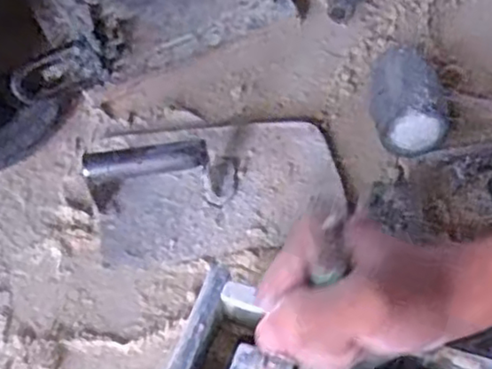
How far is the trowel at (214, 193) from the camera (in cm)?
62.8
